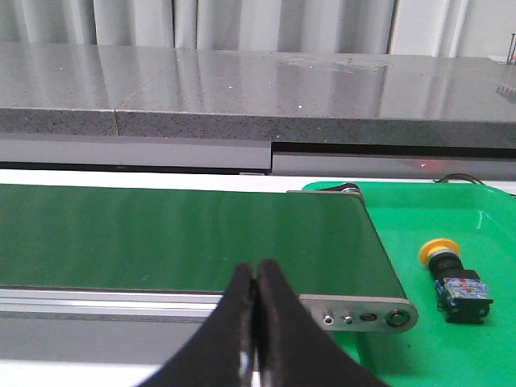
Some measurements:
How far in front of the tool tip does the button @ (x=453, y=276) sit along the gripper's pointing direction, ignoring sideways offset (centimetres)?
20.0 cm

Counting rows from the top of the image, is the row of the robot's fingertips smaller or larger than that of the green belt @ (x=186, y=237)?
Larger

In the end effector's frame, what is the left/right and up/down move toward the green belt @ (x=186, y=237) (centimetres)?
Left 6.1 cm / down 8.6 cm

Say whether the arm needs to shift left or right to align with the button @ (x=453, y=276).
Right

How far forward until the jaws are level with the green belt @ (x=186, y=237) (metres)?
0.194 m

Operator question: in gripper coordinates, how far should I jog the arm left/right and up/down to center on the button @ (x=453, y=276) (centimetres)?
Right 16.7 cm / down 12.6 cm

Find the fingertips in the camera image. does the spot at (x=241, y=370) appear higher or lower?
Lower

